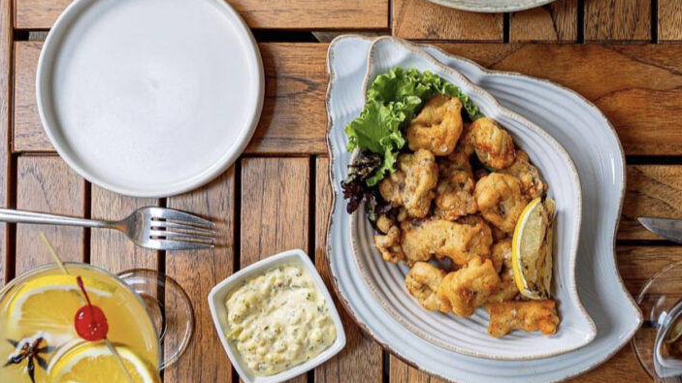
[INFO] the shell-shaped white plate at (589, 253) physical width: 22.4 cm.
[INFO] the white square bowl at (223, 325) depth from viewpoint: 95.5 cm.
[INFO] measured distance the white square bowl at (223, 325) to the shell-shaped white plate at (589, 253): 26.3 cm.
